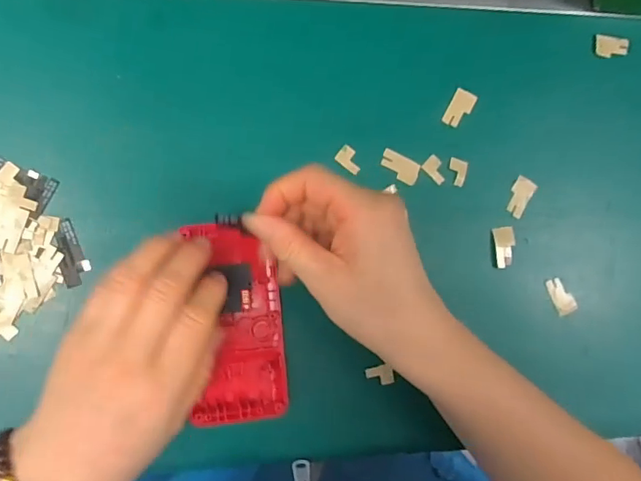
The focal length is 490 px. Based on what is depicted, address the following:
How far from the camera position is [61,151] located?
0.537 meters

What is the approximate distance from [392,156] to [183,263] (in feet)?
0.564

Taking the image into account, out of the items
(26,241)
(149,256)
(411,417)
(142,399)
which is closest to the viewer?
(142,399)

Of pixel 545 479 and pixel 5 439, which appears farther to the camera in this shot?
pixel 545 479

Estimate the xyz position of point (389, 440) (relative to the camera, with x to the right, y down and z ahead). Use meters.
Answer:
(0.041, 0.130, 0.333)

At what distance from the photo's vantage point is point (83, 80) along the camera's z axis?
1.701ft

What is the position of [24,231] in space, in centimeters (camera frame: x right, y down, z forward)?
(-17.9, -0.6, 26.8)

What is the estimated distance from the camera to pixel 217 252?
0.302 metres

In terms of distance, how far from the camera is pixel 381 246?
24.2cm

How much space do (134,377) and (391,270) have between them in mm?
130

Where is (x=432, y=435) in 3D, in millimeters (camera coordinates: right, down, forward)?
(66, 122, 325)

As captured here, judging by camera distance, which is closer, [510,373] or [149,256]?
[149,256]

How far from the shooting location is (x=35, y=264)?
270 millimetres

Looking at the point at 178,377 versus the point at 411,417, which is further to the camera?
the point at 411,417

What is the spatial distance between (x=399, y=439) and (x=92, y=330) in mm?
212

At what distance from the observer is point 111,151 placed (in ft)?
1.861

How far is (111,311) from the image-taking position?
0.217m

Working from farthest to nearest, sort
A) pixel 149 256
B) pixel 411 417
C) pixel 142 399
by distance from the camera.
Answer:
pixel 411 417, pixel 149 256, pixel 142 399

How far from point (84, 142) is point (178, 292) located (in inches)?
16.31

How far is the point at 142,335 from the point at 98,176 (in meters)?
0.427

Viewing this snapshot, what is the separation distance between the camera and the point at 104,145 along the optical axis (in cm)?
56.3

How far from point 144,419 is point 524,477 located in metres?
0.205

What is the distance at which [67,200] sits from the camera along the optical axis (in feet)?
1.842
